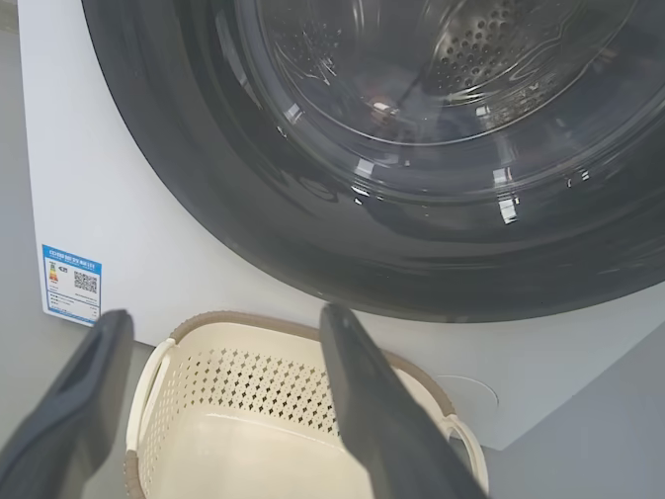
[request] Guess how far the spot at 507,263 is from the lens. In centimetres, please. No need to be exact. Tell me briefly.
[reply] About 37 cm.
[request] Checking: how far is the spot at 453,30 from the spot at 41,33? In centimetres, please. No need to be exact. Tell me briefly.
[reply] Looks like 28 cm.
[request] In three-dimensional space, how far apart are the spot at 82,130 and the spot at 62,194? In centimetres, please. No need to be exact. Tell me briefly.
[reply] Around 7 cm, point to point.
